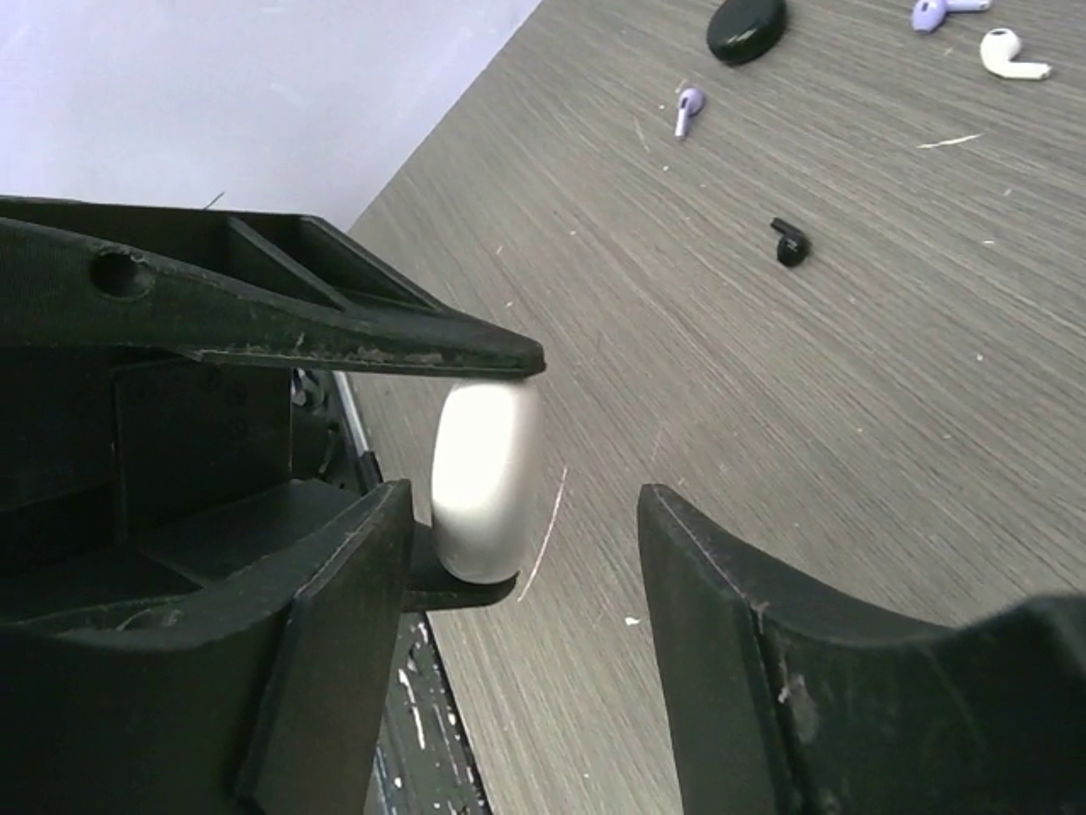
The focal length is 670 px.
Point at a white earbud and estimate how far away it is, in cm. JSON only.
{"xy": [1002, 43], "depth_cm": 29.8}
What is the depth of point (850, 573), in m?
0.267
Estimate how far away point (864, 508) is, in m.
0.273
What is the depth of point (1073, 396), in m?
0.242
